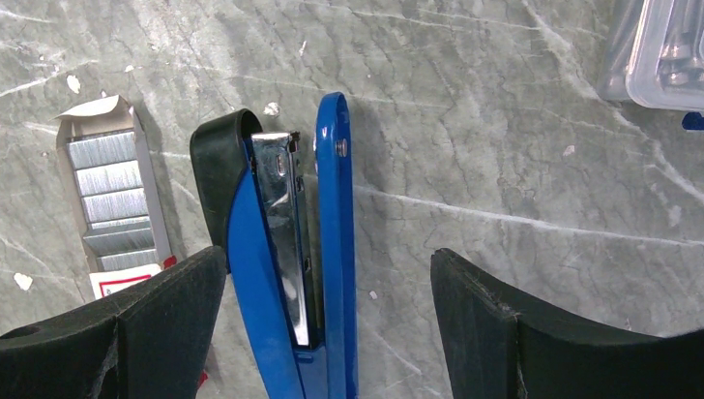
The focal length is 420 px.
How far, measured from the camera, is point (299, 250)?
17.4 centimetres

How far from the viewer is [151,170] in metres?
0.196

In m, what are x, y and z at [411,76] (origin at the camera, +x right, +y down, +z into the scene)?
(0.025, -0.053, 0.181)

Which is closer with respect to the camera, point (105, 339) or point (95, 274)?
point (105, 339)

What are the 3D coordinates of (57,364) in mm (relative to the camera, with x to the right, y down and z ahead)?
(-45, 25, 62)

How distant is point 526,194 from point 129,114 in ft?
0.591

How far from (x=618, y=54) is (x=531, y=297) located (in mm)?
112

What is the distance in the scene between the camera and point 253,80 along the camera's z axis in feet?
0.611

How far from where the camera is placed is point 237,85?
0.614 feet

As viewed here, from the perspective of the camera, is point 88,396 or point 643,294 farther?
point 643,294

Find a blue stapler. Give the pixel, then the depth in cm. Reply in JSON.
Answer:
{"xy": [264, 294], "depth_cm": 17.6}

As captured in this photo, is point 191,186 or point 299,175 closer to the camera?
point 299,175

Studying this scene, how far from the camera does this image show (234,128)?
16.3 cm

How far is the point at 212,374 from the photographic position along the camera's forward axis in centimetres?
21.4

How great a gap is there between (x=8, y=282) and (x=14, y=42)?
121mm

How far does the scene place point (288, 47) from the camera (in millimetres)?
183

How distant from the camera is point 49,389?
6.0 cm

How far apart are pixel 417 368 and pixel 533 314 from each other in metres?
0.135
